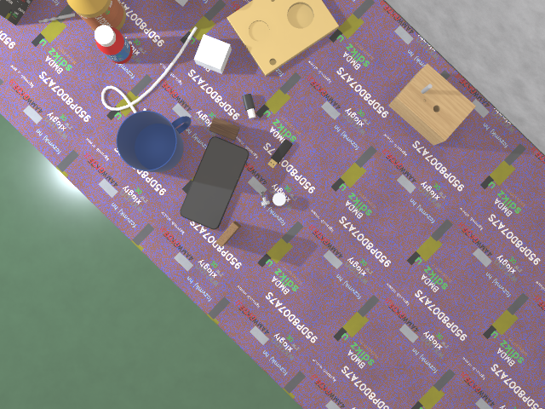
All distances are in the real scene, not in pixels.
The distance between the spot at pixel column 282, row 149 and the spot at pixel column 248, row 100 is 10.2 cm.
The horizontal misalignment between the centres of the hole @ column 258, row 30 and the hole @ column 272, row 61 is 5.8 cm.
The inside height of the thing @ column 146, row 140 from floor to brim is 8.9 cm.
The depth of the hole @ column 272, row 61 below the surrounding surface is 1.0 cm.
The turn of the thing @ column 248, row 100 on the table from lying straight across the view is 76°.
